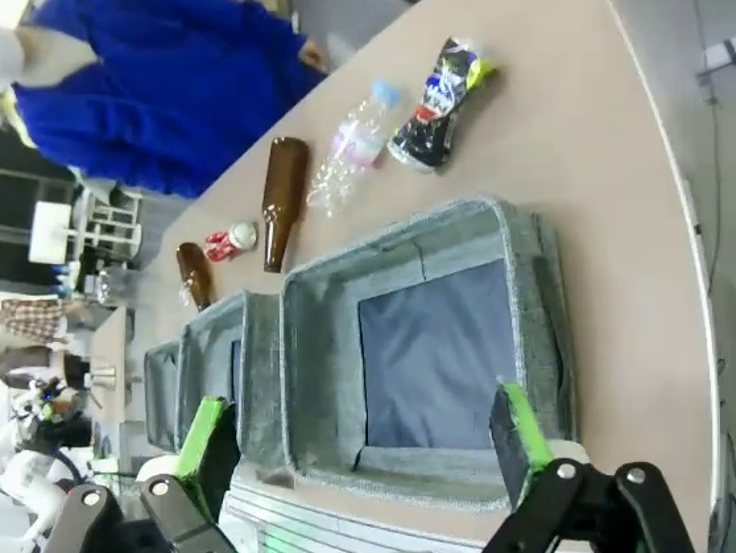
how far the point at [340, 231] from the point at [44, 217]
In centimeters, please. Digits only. 505.3
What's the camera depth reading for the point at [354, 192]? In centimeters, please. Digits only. 58.3
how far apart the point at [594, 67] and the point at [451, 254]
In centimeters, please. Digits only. 21.0
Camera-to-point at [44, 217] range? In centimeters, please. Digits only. 427.4
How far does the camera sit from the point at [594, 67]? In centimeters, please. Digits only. 34.5
